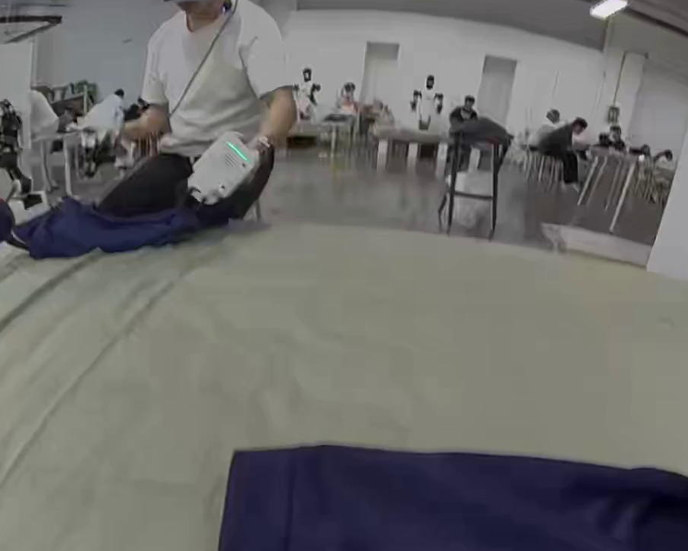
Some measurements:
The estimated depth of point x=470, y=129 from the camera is 284.6 cm.
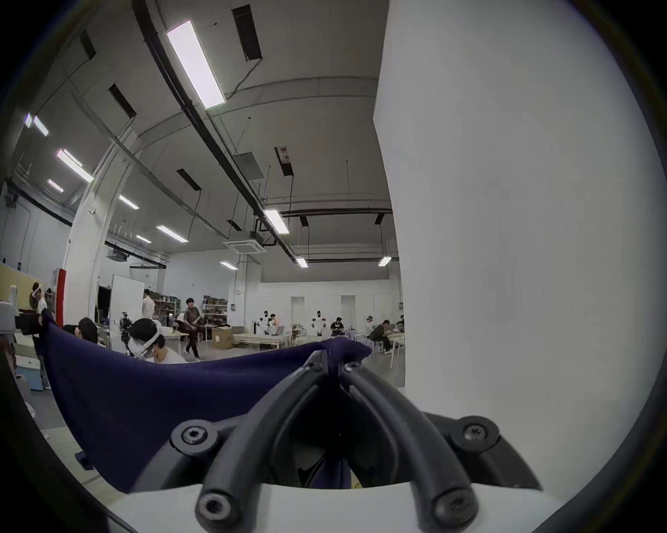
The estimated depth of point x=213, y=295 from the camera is 891.4 cm.
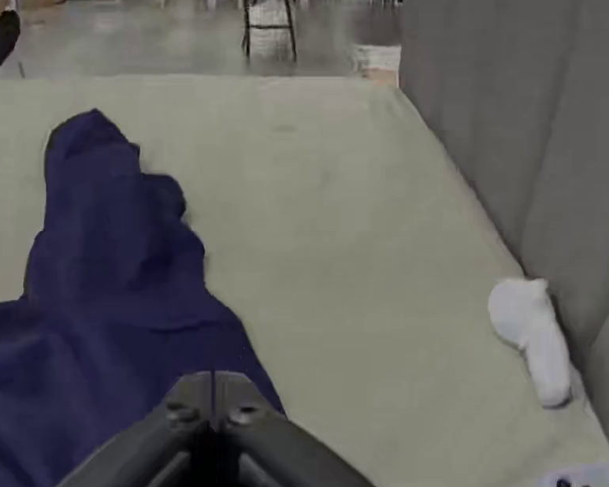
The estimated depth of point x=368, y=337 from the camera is 39.4 cm.
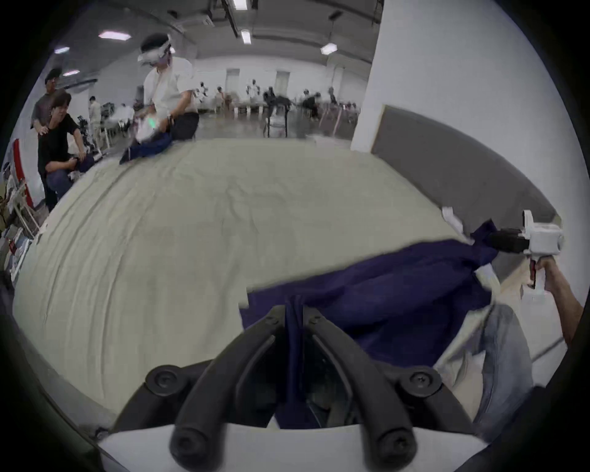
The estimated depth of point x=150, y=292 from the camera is 21.1 cm.
